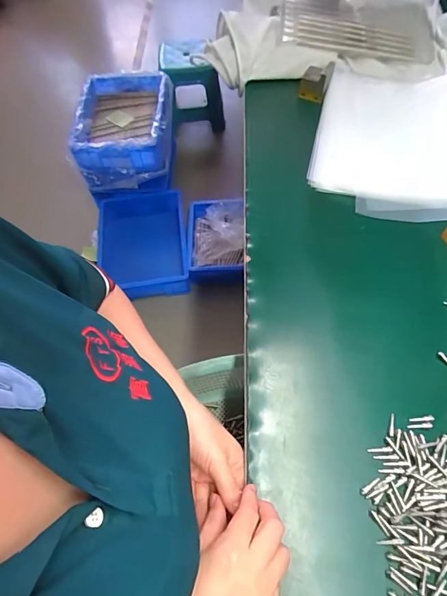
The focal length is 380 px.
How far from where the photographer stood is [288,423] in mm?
411

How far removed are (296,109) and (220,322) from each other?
73.4cm

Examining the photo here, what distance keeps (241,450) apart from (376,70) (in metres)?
0.641

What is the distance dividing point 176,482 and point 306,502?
6.67 inches

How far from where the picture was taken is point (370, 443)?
0.397 m

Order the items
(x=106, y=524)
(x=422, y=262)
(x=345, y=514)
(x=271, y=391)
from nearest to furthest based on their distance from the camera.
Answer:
(x=106, y=524) → (x=345, y=514) → (x=271, y=391) → (x=422, y=262)

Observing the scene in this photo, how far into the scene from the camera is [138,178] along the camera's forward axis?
1.231 metres

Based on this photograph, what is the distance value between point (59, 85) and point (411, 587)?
2.194 metres

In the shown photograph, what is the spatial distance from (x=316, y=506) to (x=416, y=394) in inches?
6.38

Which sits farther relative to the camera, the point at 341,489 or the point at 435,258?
the point at 435,258

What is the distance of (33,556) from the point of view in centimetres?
17.7

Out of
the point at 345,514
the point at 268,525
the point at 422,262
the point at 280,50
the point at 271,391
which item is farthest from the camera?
the point at 280,50

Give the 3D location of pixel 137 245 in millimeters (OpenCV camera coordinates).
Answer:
(-291, -180, 1300)

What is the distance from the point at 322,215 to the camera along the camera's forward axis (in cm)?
55.0

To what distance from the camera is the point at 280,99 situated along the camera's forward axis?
0.647 metres

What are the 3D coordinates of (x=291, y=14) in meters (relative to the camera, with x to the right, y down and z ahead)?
(0.114, -0.475, 0.641)

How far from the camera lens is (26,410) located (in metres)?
0.192

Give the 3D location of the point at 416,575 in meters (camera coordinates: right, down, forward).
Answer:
(0.171, 0.246, 0.338)

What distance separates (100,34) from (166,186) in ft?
3.335

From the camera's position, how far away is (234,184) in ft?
5.501

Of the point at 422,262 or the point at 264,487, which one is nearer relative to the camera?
the point at 264,487

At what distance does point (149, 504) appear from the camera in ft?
0.798

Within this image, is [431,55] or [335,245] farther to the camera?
[431,55]
